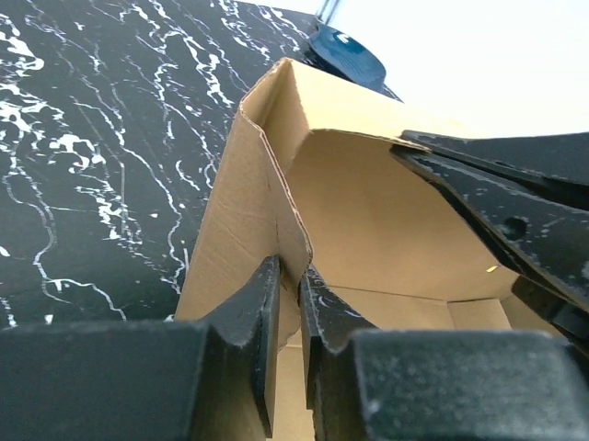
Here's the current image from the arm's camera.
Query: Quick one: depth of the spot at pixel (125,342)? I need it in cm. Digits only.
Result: 3.4
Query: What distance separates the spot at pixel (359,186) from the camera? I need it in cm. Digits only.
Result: 22.3
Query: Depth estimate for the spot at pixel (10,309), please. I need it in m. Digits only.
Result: 0.215
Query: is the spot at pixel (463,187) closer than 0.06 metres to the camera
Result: No.
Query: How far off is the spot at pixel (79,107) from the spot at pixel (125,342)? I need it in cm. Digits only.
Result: 37.7
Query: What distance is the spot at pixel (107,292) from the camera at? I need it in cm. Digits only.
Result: 24.5
